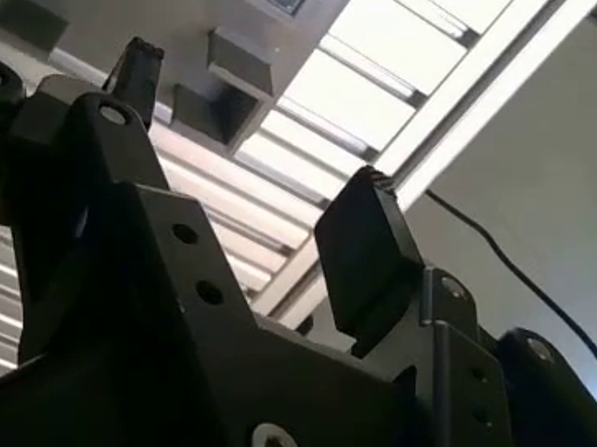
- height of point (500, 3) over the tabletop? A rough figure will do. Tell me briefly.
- It's 0 centimetres up.
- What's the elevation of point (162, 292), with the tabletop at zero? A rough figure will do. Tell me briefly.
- It's 25 centimetres up.
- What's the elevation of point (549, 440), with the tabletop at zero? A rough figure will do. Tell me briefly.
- It's 24 centimetres up.
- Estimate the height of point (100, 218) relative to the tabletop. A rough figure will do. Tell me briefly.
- Its height is 23 centimetres.
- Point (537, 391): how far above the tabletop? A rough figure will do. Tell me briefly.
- Its height is 24 centimetres.
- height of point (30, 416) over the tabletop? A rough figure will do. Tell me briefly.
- Its height is 26 centimetres.
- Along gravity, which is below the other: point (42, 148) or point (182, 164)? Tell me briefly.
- Point (182, 164) is lower.
